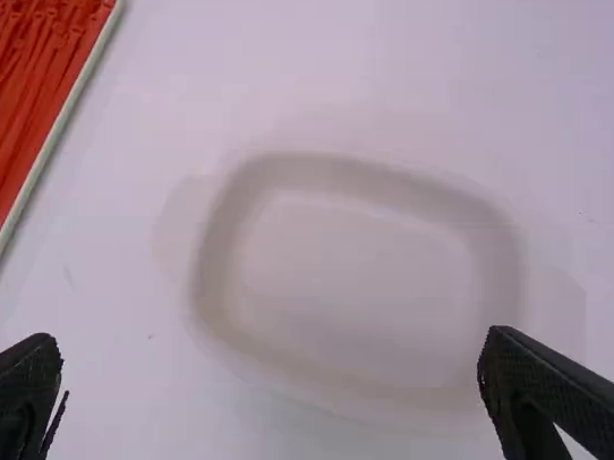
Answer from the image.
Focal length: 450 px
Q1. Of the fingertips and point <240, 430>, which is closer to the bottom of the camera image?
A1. point <240, 430>

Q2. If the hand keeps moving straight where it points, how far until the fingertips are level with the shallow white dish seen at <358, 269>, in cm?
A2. ~16.6 cm

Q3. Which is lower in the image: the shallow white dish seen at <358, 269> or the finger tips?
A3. the finger tips

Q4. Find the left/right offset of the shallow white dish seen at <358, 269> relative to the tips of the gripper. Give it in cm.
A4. right 5.6 cm

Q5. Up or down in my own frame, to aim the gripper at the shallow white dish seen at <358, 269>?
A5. down

